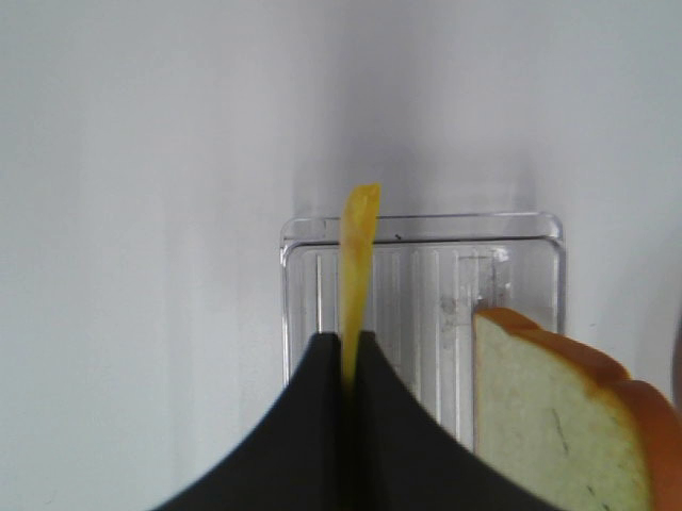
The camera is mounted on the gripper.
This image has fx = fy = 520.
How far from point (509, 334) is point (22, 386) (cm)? 25.5 centimetres
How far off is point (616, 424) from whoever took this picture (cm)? 18.2 centimetres
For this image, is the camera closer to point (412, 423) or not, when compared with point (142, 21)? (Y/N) Y
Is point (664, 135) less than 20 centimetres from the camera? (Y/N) N
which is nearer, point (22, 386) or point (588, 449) point (588, 449)
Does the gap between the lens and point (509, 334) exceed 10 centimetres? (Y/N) Y
